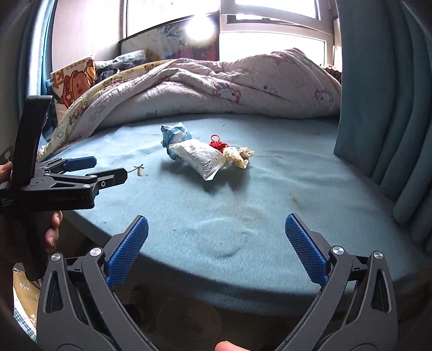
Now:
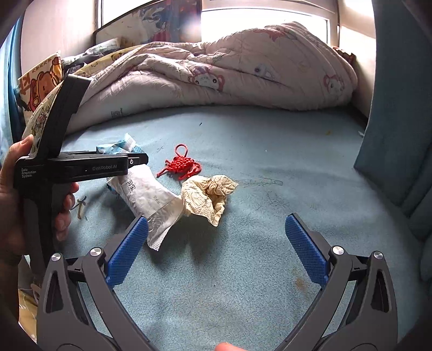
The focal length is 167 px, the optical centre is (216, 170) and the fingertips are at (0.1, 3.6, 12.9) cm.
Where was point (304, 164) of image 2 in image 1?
[298, 149]
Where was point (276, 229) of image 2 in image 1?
[278, 176]
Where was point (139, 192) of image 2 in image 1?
[199, 151]
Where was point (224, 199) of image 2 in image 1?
[247, 159]
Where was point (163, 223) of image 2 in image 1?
[214, 167]
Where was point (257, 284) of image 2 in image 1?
[269, 199]
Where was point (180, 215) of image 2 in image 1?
[224, 164]
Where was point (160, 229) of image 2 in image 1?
[212, 169]
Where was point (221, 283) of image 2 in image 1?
[249, 198]
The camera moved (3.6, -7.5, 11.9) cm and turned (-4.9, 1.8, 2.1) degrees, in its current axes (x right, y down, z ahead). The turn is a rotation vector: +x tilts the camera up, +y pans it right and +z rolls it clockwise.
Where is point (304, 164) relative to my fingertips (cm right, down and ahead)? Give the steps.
Same point in image 1: (298, 149)
Lens distortion: too large to triangulate
Depth ≈ 22.7 cm
Right of the camera ≈ 13.1 cm
Down from the camera ≈ -1.0 cm
From the fingertips = (right, down, depth) − fingertips = (13.1, -1.0, 22.7) − (0.1, 3.6, 12.9) = (13.0, -4.6, 9.8) cm
Would closing now pinch that exact spot? no
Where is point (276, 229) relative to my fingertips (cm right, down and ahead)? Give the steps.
Same point in image 1: (278, 176)
Lens distortion: too large to triangulate
Depth ≈ 15.1 cm
Right of the camera ≈ 5.9 cm
Down from the camera ≈ 5.8 cm
From the fingertips = (right, down, depth) − fingertips = (5.9, 5.8, 15.1) − (0.1, 3.6, 12.9) = (5.8, 2.2, 2.2) cm
Would closing now pinch that exact spot? no
